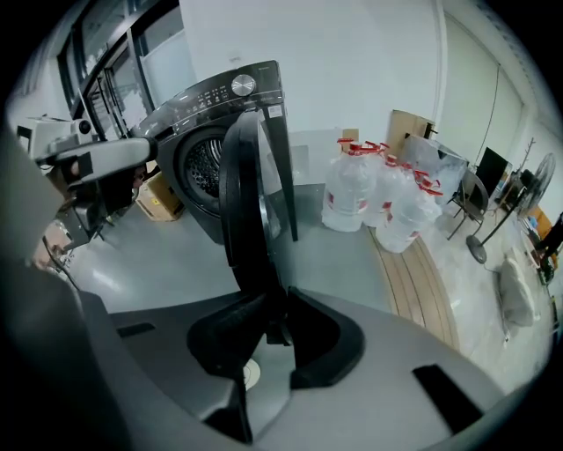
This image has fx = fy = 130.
Prompt: What's the length of the vector from the washing machine seen at column 203, row 133 to the surface at column 378, row 118? (Unit: cm) Roughly is fine.
Response: 149

Prompt: Between the surface at column 177, row 198 and the surface at column 346, row 210, what's the distance? (Unit: cm) Roughly is fine.
Response: 160

Prompt: Determine whether the washing machine seen at column 203, row 133 or the surface at column 397, row 187 is closer to the camera.
Response: washing machine seen at column 203, row 133

Prompt: What's nearer the camera in this picture, the surface at column 296, row 181 or the surface at column 176, row 192?
Response: surface at column 176, row 192

Prompt: Verify: the surface at column 223, row 247 has smaller depth from the camera than the surface at column 177, row 198.
Response: Yes

